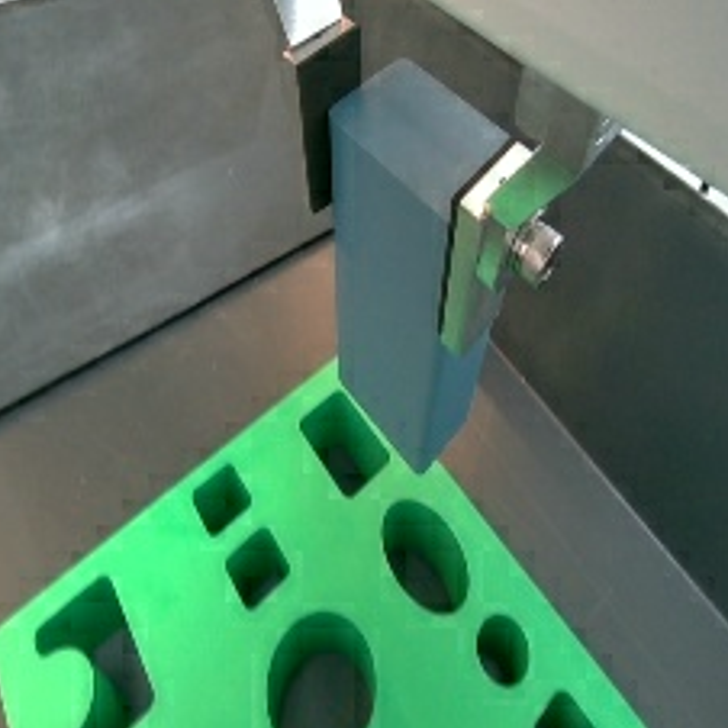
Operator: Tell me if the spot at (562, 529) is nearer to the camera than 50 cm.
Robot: yep
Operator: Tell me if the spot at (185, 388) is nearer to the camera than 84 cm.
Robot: yep
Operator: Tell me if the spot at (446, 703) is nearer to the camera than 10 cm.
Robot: nope
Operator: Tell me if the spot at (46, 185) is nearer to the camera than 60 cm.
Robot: yep
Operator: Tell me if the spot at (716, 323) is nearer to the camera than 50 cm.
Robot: yep
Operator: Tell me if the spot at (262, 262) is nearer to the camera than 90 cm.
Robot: yep
